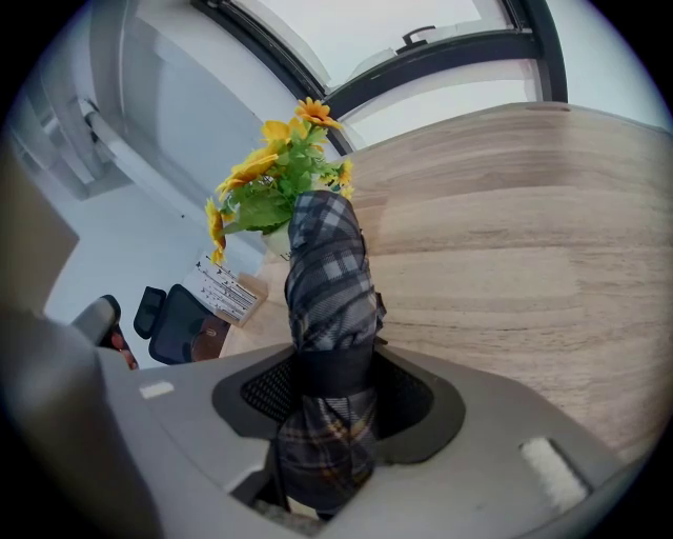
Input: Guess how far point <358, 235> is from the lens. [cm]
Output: 10.3 cm
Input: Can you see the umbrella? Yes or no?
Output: yes
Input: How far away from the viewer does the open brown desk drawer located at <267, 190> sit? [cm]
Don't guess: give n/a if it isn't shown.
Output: n/a
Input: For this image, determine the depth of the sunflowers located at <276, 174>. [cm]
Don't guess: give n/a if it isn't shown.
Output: 14.5 cm
